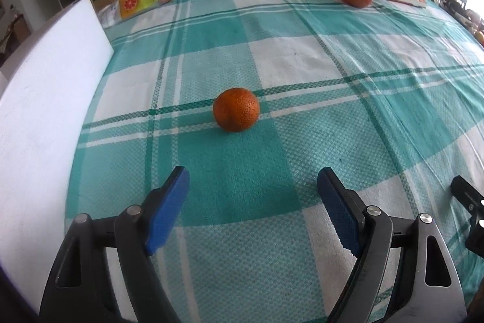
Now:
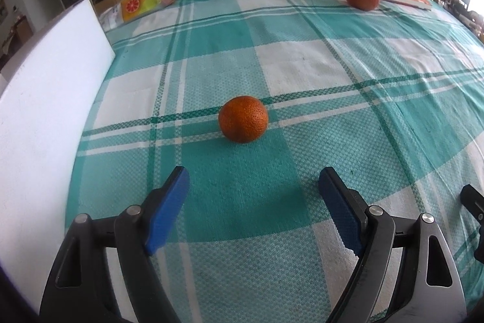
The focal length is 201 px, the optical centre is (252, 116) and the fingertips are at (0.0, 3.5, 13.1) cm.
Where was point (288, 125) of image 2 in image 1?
[279, 115]
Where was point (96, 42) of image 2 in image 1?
[95, 39]
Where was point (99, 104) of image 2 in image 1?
[98, 98]
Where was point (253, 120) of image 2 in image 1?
[244, 110]
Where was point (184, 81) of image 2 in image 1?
[180, 75]
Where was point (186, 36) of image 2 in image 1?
[182, 33]
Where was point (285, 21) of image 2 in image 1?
[278, 18]
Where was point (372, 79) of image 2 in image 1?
[362, 73]
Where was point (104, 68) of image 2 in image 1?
[103, 64]
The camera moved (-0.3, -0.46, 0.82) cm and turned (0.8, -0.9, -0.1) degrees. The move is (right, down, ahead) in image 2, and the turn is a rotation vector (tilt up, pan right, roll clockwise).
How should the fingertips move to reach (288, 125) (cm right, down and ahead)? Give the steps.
Match in image 1: (279, 115)
Lens distortion: small
With the camera's turn undone = (279, 115) rotated by (-0.8, 0.9, 0.1) degrees = (282, 118)
Parallax in y = 118 - 125 = -7 px, too small to triangulate
Estimated depth: about 14.4 cm
Right of the camera = (x - centre x) * depth / focal length = (288 - 252) * 14.4 / 201 = 2.6 cm
Down from the camera = (y - centre y) * depth / focal length = (125 - 116) * 14.4 / 201 = 0.6 cm
Offset = (right, down, depth) - fingertips = (2.6, 0.6, 14.4) - (0.0, 3.5, 13.1) = (2.6, -2.9, 1.3) cm
Between the fingers? no
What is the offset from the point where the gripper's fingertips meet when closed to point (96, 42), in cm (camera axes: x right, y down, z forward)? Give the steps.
Match in image 1: (95, 39)
Lens distortion: too large to triangulate
Estimated depth: about 17.4 cm
Right of the camera: about -18.6 cm
Down from the camera: about -8.8 cm
Offset = (right, down, depth) - fingertips = (-18.6, -8.8, 17.4) - (0.0, 3.5, 13.1) = (-18.6, -12.3, 4.3) cm
Between the fingers? no
